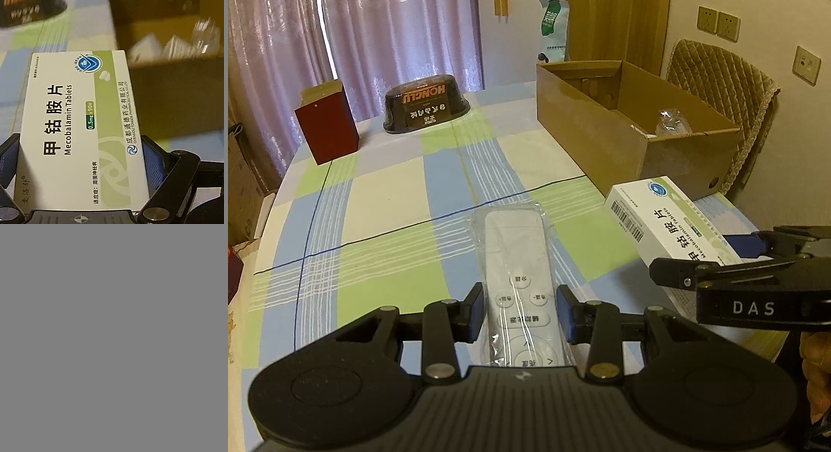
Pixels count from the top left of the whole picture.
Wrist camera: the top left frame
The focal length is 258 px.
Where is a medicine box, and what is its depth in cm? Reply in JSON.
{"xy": [80, 116], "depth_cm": 13.9}
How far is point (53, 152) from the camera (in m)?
0.125
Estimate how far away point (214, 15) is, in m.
0.454
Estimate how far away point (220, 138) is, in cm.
29.4
